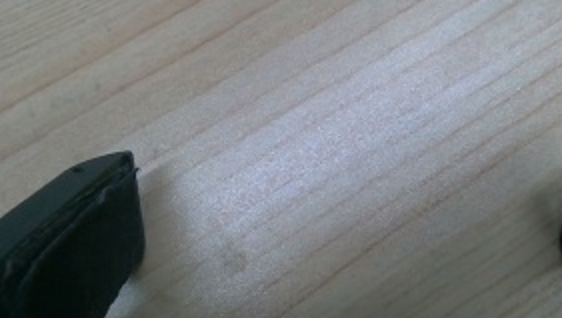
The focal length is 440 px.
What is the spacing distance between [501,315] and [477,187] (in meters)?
0.029

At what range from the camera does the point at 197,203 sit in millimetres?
104

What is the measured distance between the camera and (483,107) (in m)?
0.104

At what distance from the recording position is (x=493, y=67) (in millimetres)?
105

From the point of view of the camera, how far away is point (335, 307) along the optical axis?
3.82 inches

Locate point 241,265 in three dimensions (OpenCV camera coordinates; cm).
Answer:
(-0.9, 2.4, 10.0)

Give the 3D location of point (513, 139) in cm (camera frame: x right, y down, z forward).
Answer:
(5.6, -0.5, 10.2)

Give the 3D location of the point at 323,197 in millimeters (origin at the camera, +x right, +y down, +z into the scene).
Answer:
(10, 9, 102)

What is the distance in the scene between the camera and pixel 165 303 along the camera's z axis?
100 mm

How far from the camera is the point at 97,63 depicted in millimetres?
112

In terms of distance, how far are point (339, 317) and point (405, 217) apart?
0.088 ft

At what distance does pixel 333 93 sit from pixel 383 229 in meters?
0.035

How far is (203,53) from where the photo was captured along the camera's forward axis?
0.364ft

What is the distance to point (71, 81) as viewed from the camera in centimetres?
11.2

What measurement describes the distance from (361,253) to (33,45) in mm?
98

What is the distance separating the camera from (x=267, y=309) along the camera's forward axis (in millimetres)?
98

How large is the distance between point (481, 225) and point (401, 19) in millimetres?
55

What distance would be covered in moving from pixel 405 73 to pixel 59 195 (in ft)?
0.262
